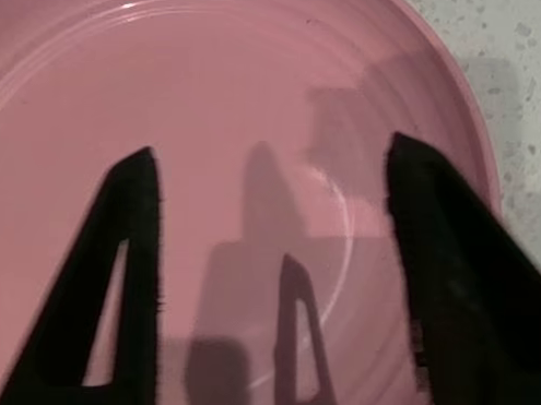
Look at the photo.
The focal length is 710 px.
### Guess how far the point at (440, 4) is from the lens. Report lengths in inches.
~10.1 inches

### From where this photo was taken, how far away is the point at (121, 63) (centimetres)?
~25.6 centimetres

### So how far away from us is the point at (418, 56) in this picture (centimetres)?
~23.4 centimetres

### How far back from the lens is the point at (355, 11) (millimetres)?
~246 millimetres

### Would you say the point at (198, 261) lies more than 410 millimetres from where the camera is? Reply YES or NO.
NO

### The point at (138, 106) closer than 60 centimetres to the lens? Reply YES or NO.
YES

